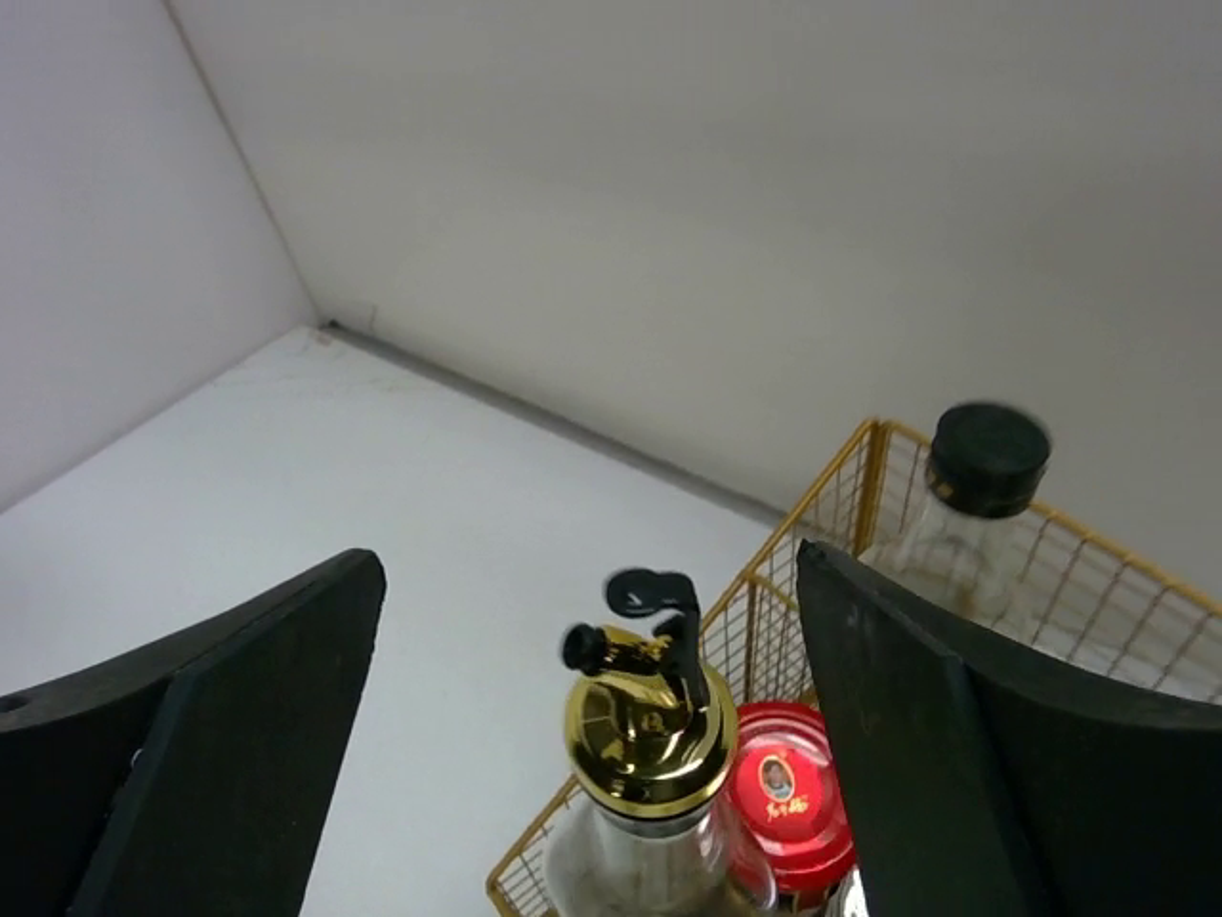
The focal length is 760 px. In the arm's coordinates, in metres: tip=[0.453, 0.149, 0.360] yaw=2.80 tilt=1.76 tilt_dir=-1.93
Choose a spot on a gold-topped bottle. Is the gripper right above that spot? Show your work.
Gold-topped bottle: pixel (650, 717)
Spot straight below the gripper: below the image
Error right in the image ≈ 0.011 m
Error up in the image ≈ -0.022 m, after correcting for the viewing angle (in raw pixels, the point is above the landing spot)
Image right, in the arm's axes = (cos(yaw), sin(yaw)) = (cos(2.80), sin(2.80)) = (-0.942, 0.335)
Image up, in the arm's axes = (-sin(yaw), cos(yaw)) = (-0.335, -0.942)
Move = error right · image right + error up · image up = 0.011 · (-0.942, 0.335) + (-0.022) · (-0.335, -0.942) = (-0.003, 0.024) m
New position = tip + move = (0.453, 0.149) + (-0.003, 0.024) = (0.450, 0.173) m
Distance to move = √((-0.003)² + 0.024²) = 0.024 m
Lined up (within 0.02 m)? 0.024 ≥ 0.02, so no
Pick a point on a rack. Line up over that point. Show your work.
Rack: pixel (869, 469)
Spot straight below the gripper: below the image
Error right in the image ≈ 0.103 m
Error up in the image ≈ 0.140 m
Image right, in the arm's axes = (cos(yaw), sin(yaw)) = (cos(2.80), sin(2.80)) = (-0.942, 0.335)
Image up, in the arm's axes = (-sin(yaw), cos(yaw)) = (-0.335, -0.942)
Move = error right · image right + error up · image up = 0.103 · (-0.942, 0.335) + 0.140 · (-0.335, -0.942) = (-0.144, -0.097) m
New position = tip + move = (0.453, 0.149) + (-0.144, -0.097) = (0.309, 0.052) m
Distance to move = √((-0.144)² + (-0.097)²) = 0.174 m
Lined up before the move (within 0.02 m)? 0.174 ≥ 0.02, so no
